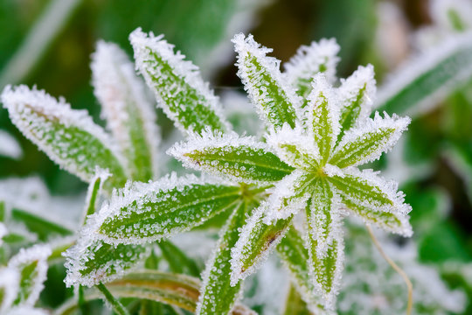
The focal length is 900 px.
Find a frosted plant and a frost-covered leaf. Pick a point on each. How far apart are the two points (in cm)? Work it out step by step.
Frosted plant: pixel (308, 163), depth ~ 9.0 cm
Frost-covered leaf: pixel (161, 208), depth ~ 9.3 cm
Gap in the image plane ~ 1.6 cm
Depth gap = 9.3 - 9.0 = 0.3 cm
Distance = sqrt(gap in the image plane**2 + depth gap**2) = sqrt(1.6**2 + 0.3**2) = 1.6 cm
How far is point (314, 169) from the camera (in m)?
0.091
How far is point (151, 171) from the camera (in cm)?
11.4
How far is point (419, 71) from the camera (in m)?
0.137
